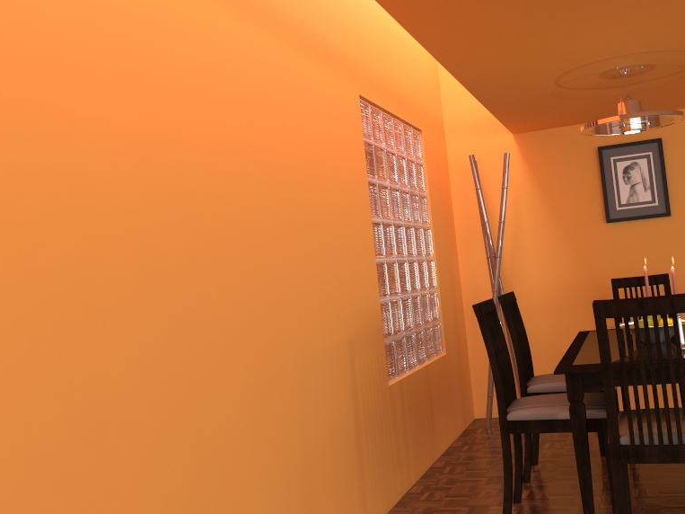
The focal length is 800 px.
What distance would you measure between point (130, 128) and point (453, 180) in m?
3.36

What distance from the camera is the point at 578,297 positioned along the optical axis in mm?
4693

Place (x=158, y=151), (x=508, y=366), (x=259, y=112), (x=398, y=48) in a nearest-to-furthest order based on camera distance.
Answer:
1. (x=158, y=151)
2. (x=259, y=112)
3. (x=508, y=366)
4. (x=398, y=48)

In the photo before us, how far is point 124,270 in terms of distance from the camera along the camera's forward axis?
5.68 feet

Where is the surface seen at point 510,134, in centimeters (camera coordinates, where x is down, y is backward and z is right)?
(-75, -482, 103)

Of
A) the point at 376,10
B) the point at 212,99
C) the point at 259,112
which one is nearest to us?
the point at 212,99

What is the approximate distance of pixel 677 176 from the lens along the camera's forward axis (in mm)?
4494

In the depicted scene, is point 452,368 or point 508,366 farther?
point 452,368

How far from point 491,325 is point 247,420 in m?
1.19

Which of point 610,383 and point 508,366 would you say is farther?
point 508,366

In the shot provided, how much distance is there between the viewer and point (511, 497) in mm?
2824

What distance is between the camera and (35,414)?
1447mm

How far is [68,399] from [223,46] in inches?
45.2

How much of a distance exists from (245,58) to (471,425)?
9.87 feet

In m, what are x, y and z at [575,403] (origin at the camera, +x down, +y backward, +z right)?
(0.48, -2.60, 0.76)

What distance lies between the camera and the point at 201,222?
205 cm

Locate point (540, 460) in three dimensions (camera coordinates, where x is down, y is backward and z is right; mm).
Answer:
(952, -3713, 925)

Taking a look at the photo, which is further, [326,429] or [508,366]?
[508,366]

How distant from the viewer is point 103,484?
1.60m

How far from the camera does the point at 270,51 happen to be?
2.57 m

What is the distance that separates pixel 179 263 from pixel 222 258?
0.21 metres

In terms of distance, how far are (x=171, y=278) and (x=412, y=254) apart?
222cm

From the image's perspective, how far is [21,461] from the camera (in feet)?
4.62
